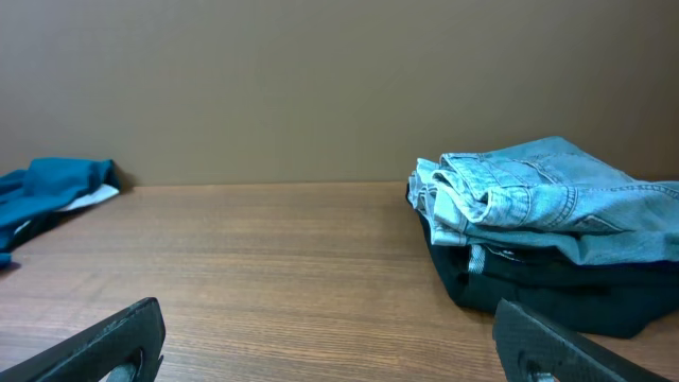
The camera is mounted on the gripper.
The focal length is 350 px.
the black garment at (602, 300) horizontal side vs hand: Right
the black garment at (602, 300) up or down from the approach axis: Down
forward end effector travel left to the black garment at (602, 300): 0.17 metres
